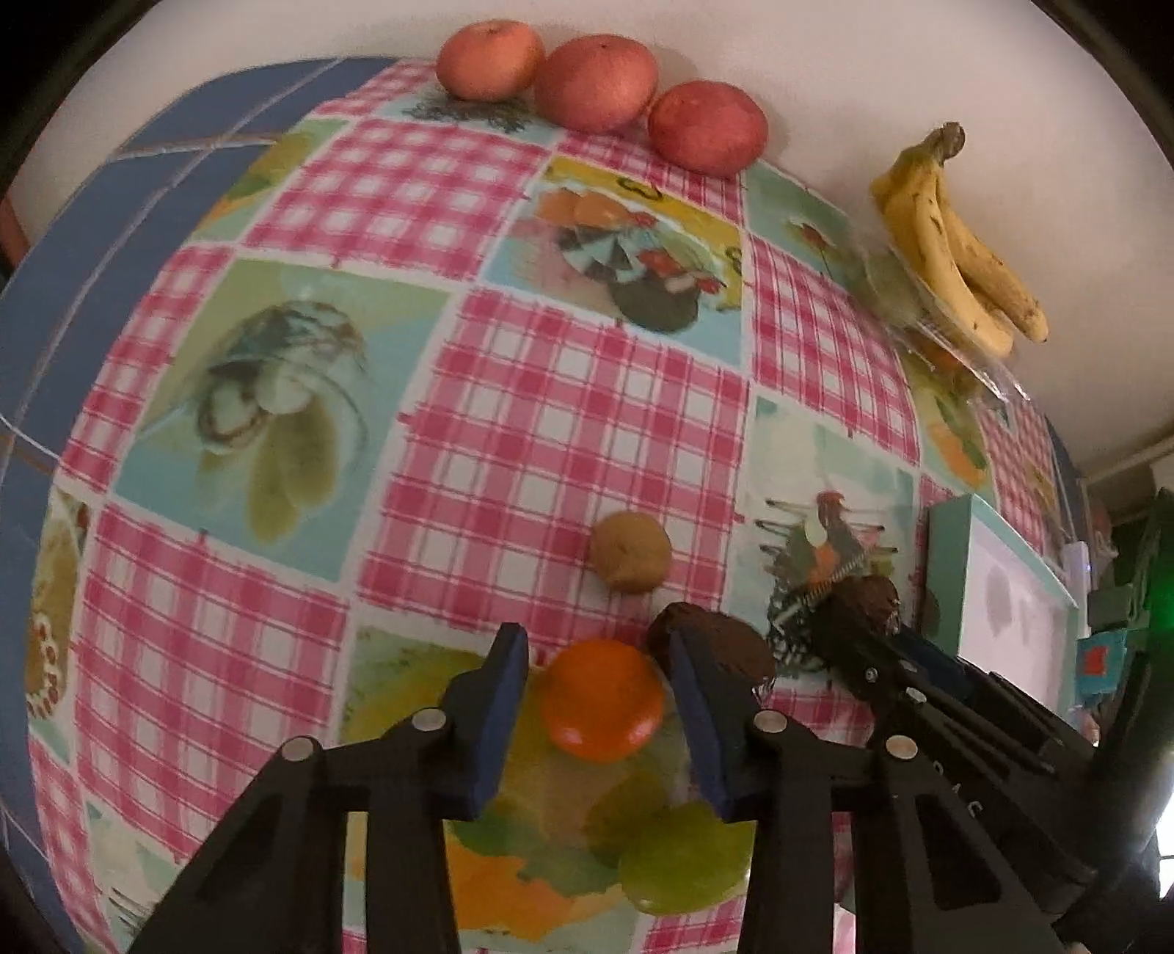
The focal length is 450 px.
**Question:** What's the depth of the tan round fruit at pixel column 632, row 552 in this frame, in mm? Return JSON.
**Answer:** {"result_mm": 131}

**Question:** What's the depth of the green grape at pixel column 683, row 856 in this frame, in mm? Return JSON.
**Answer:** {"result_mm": 102}

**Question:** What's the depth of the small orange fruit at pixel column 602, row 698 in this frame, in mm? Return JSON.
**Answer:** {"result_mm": 111}

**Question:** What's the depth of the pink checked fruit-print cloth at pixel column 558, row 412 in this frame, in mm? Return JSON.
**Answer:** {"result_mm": 155}

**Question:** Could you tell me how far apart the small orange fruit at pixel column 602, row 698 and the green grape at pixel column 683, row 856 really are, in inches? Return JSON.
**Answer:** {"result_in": 2.3}

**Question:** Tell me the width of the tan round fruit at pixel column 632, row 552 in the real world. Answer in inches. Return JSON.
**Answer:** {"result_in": 1.0}

